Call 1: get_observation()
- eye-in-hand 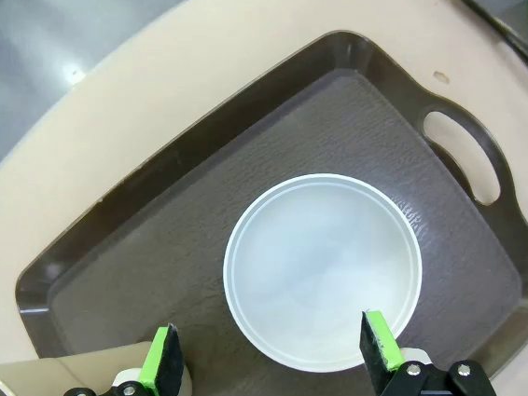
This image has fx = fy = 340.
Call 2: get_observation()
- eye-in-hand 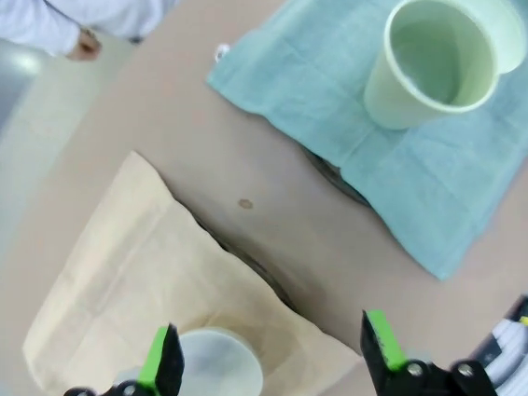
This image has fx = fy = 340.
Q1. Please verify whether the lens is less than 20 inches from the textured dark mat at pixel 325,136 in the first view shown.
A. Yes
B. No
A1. A. Yes

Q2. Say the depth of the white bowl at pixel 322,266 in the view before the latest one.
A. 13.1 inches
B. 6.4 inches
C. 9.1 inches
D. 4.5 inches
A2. C. 9.1 inches

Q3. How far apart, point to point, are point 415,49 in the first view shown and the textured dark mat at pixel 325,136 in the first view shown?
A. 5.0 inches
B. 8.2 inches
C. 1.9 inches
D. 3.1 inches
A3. A. 5.0 inches

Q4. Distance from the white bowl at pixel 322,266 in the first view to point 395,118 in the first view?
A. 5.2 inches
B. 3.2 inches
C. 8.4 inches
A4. A. 5.2 inches

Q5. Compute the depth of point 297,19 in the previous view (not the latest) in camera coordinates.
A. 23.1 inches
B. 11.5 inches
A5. B. 11.5 inches

